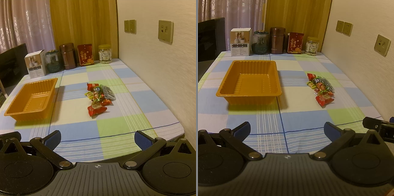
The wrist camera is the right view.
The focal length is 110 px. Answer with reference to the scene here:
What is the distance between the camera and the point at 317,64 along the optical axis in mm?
725

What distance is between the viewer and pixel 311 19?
2.392 ft

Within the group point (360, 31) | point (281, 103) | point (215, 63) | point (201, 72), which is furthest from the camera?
point (201, 72)

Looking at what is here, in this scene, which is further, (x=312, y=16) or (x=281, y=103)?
(x=312, y=16)

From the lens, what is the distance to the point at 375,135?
0.245 ft

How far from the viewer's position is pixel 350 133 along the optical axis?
0.09m

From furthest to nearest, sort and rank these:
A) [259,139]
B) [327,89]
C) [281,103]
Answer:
[327,89], [281,103], [259,139]

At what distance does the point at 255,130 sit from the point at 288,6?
2.686 feet

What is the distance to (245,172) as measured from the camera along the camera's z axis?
4.3 centimetres

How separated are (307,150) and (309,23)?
864mm

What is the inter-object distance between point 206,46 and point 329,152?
1.08 meters

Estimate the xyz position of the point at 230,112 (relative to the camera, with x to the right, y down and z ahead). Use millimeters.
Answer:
(-216, 48, 325)

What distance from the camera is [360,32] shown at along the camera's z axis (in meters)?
0.49

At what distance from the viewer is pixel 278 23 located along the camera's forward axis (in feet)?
2.27

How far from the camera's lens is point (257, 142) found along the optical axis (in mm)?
274

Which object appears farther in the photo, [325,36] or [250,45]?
[325,36]

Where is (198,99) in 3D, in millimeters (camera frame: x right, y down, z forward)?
(-383, 10, 322)

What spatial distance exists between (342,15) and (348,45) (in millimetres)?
246

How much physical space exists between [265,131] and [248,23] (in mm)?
1552

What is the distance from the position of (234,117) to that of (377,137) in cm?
36.1

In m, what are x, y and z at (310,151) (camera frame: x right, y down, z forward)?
(0.040, 0.146, 0.280)

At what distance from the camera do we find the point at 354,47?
577mm

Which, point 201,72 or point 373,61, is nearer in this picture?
point 373,61
